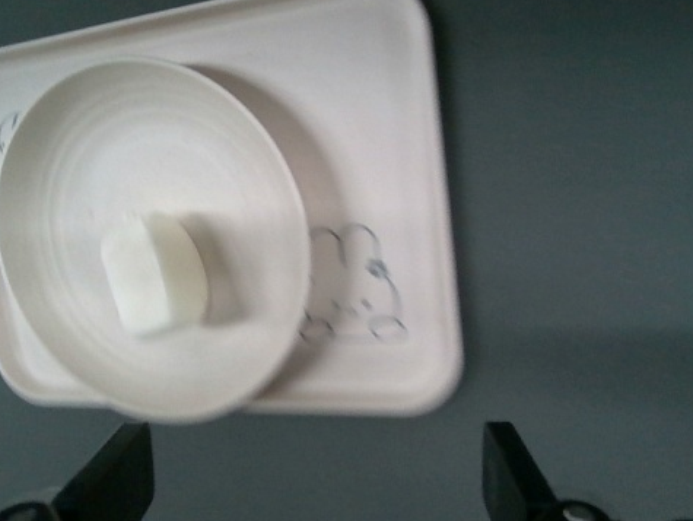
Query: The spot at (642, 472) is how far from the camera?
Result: 27.6 cm
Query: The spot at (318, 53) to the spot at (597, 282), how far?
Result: 17.3 cm
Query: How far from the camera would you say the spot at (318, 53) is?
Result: 27.6 cm
